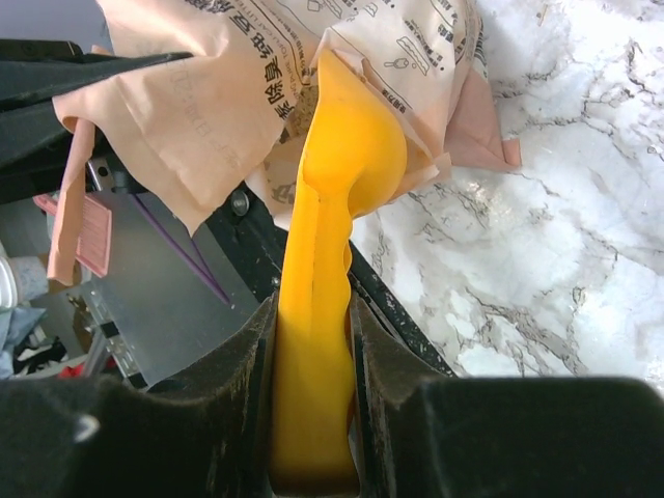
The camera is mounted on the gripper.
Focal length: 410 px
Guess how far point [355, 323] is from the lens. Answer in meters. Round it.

approximately 0.11 meters

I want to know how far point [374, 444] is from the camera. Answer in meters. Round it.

approximately 0.07 meters

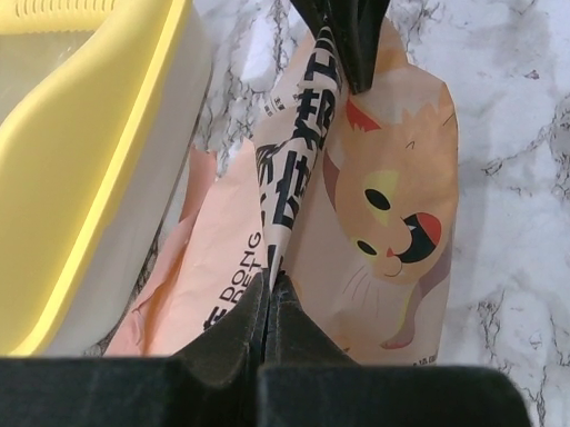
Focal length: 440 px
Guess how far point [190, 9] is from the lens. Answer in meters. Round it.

approximately 0.34 meters

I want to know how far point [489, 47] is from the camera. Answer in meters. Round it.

approximately 0.31 meters

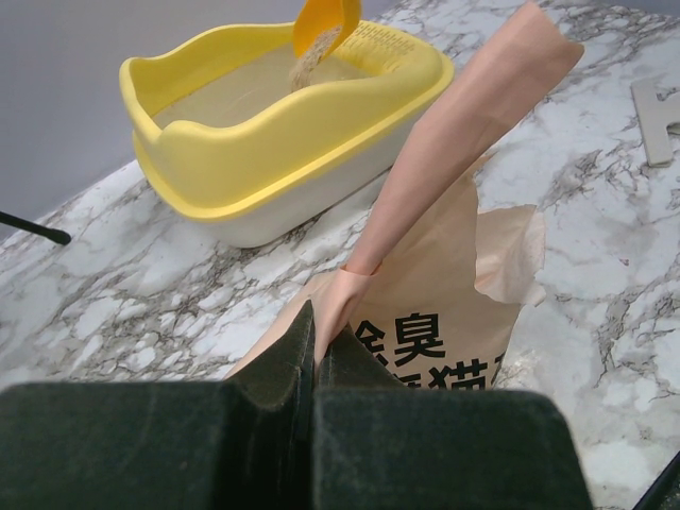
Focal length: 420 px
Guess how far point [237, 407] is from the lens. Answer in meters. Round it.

approximately 0.04 meters

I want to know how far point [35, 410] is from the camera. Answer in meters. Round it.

approximately 0.03 meters

